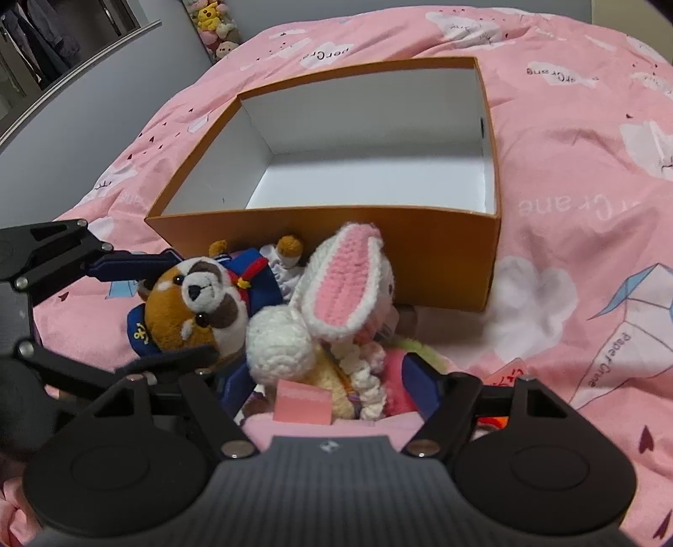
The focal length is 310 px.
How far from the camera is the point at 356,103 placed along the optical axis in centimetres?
32.5

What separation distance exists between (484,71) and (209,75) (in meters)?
0.814

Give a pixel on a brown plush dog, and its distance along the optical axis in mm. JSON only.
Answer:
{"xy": [189, 303], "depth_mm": 171}

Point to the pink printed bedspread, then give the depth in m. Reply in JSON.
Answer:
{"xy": [567, 210], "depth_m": 0.190}

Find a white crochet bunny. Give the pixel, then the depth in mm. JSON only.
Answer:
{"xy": [345, 286], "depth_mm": 136}

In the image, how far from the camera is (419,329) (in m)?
0.253

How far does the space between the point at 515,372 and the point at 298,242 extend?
17.1 centimetres

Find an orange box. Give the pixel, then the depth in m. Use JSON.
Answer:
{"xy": [420, 252], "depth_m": 0.194}

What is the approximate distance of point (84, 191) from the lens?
1.143 meters

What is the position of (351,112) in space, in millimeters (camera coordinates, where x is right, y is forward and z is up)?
(23, 339, 205)

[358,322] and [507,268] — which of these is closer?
[358,322]

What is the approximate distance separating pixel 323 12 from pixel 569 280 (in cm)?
216.0

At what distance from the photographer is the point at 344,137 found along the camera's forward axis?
1.244 ft

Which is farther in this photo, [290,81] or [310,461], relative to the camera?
[290,81]

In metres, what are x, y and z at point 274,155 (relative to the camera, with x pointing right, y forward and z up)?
(-0.086, 0.440, 0.192)

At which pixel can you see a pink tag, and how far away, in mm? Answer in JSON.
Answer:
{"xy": [303, 404], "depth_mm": 112}

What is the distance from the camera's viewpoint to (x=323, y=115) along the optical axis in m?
0.355

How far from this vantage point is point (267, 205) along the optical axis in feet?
1.275

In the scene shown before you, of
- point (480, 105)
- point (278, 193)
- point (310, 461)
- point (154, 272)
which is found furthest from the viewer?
point (278, 193)

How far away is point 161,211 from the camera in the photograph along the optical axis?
28.3cm

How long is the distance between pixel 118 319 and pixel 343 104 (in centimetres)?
33.6

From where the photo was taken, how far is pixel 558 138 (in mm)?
234
